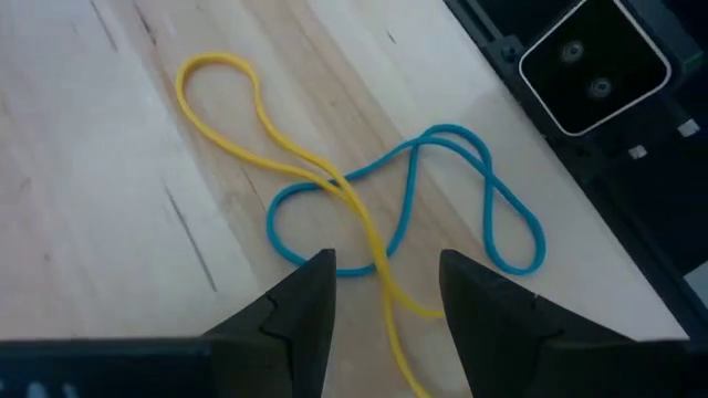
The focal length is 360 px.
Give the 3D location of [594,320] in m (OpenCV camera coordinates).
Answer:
(0.093, 0.046, 0.140)

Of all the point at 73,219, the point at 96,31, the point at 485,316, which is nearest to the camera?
the point at 485,316

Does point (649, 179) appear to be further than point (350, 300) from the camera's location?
Yes

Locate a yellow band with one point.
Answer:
(281,166)

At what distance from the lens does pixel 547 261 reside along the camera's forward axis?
0.142m

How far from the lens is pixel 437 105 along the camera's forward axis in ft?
0.503

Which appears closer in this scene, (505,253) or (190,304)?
(190,304)

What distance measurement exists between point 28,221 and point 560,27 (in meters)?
0.188

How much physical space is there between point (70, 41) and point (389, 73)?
11.3 cm

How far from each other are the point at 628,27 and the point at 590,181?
0.065 metres

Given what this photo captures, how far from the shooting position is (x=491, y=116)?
16.0 cm

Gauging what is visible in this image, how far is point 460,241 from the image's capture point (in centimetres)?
13.4

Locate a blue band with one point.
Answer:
[413,182]

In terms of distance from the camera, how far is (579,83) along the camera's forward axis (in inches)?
5.55

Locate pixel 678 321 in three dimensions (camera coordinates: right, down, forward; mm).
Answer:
(138, 51, 152)

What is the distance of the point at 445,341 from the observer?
0.119 meters

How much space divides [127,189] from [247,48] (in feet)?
0.221

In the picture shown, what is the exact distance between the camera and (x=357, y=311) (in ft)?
0.373

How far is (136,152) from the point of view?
0.362 ft
